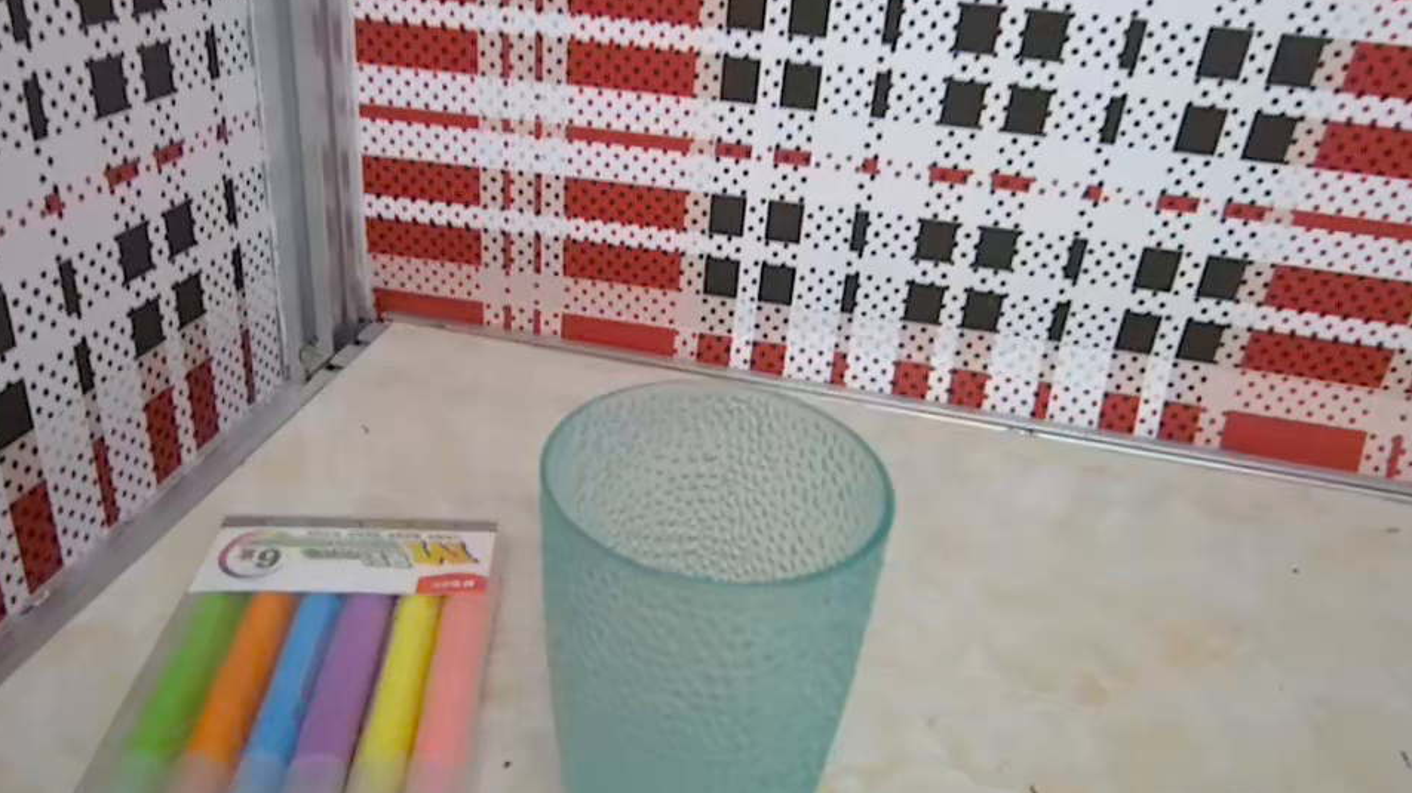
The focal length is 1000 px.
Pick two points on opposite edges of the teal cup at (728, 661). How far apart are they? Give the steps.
Actual size: about 6.7 cm
Opposite edges: (549, 661), (856, 661)
Size in the image = 856 - 549 = 307 px
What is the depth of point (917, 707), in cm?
32.7
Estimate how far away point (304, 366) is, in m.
0.571
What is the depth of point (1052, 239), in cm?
51.2
